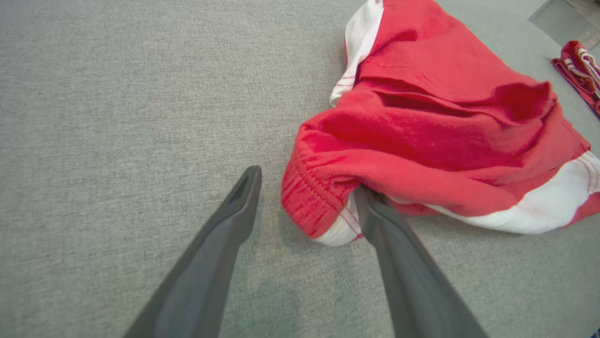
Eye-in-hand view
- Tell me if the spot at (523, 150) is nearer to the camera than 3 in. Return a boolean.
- false
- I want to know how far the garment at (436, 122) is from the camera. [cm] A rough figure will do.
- Estimated at 12 cm.
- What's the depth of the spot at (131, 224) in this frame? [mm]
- Around 108 mm.
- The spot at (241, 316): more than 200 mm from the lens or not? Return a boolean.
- false
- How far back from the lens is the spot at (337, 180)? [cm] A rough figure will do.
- 9 cm, roughly.
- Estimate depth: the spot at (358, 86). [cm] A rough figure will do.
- Around 15 cm.
